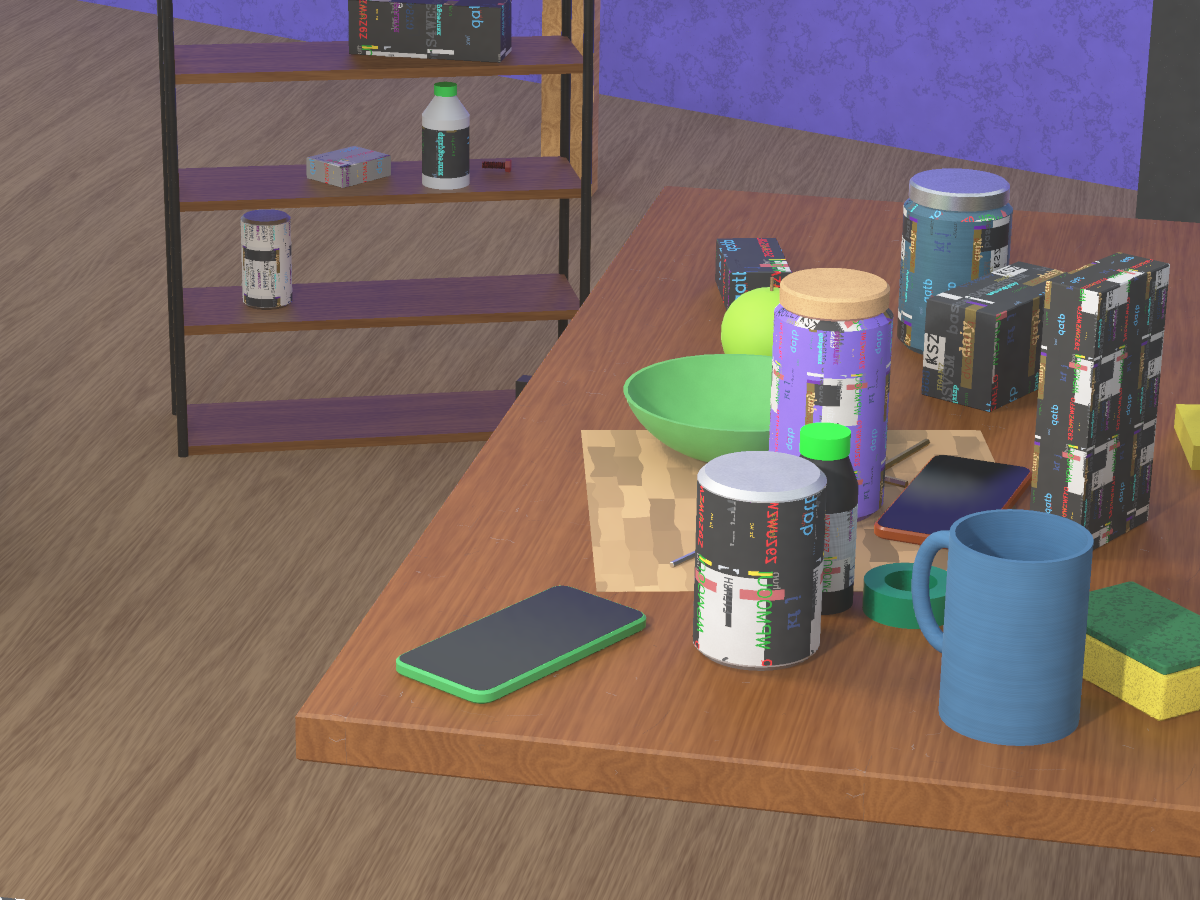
> what depth is the box at column 986, row 338 at
Say it as you would aloud.
two hundred ten centimetres
> what depth is the spot at pixel column 944, row 495 at
Say it as you would aloud.
one hundred ninety-four centimetres
> what depth is the sponge at column 1143, row 650 at
Say it as you would aloud.
one hundred sixty-five centimetres
> what depth is the spot at pixel column 825, row 785 at
Say it as you would aloud.
one hundred fifty-nine centimetres
> what depth is the spot at pixel column 663, row 493 at
Say it as you would aloud.
one hundred ninety-six centimetres
